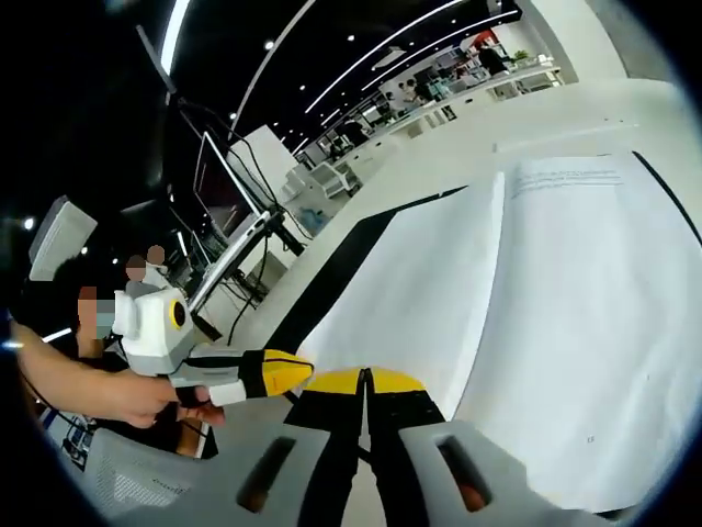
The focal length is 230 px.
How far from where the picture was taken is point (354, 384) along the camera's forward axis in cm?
8.9

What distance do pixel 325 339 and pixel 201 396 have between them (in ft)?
0.45

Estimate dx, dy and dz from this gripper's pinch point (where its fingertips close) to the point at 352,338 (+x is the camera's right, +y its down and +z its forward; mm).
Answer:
(-11, 0, 74)

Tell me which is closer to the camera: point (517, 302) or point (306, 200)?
point (517, 302)

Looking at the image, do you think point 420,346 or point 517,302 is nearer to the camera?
point 517,302

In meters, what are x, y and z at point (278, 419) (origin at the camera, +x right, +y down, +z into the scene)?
(-0.079, 0.145, 0.178)

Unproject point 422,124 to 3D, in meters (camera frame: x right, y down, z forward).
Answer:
(0.840, -1.942, 2.605)

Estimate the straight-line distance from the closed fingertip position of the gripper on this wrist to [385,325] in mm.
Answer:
63

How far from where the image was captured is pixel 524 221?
0.493 ft

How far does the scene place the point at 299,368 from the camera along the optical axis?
0.619 feet

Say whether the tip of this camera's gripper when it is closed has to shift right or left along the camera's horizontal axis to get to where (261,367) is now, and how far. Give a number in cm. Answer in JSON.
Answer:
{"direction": "left", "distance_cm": 9.1}

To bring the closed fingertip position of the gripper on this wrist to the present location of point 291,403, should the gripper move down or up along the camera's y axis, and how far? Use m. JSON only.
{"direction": "down", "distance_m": 0.067}

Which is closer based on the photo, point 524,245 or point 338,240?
point 524,245

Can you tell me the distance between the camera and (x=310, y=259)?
1.560ft

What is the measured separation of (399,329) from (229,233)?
646 millimetres

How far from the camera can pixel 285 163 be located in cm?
405.5

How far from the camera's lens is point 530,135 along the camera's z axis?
270 mm

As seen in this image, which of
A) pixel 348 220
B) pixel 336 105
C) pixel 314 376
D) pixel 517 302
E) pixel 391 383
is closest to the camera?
pixel 391 383

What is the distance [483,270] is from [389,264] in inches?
4.68

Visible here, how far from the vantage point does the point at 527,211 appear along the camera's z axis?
0.15m

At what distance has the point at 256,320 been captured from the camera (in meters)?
0.42

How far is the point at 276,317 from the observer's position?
362 mm

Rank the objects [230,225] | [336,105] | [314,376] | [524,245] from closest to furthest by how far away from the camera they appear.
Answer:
[524,245], [314,376], [230,225], [336,105]

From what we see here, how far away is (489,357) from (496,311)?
1.20 inches

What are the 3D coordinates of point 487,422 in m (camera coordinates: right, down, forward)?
(0.060, 0.072, 0.079)

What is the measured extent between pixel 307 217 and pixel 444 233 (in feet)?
12.34

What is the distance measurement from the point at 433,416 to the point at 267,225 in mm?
504
